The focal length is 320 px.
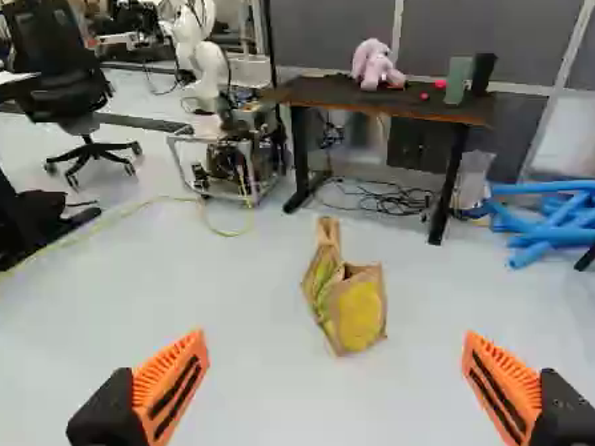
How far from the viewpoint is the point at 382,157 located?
2201 millimetres

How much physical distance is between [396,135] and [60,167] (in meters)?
2.593

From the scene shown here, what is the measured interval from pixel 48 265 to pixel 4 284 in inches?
7.33

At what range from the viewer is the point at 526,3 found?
1.506 m

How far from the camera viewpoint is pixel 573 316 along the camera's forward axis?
115.3 centimetres

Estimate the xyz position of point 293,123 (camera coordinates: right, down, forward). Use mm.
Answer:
(-10, -537, 1888)

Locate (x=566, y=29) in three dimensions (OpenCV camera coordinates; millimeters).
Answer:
(1245, -896, 1467)

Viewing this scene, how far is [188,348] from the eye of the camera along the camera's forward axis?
158mm

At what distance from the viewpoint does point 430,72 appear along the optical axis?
1.844 metres

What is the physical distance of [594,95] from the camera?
1511mm

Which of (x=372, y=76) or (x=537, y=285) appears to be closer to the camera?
(x=537, y=285)

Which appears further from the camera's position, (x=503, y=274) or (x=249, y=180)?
(x=249, y=180)

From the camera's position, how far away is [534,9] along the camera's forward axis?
149.9 centimetres

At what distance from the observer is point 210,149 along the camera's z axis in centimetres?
209.0

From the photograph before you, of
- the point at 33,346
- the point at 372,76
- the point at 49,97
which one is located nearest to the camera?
the point at 33,346

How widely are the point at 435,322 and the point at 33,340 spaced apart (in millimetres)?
1584

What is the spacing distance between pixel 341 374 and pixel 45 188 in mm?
2529

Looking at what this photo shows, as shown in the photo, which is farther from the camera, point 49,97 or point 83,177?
point 83,177

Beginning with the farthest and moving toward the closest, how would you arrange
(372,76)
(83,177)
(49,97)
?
(83,177) → (49,97) → (372,76)

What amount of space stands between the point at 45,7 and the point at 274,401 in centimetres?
251.8

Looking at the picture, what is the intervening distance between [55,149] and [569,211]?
3.915 metres

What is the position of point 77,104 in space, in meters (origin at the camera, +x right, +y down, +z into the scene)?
(-1.435, -0.761, 2.424)

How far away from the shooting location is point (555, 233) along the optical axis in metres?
1.394
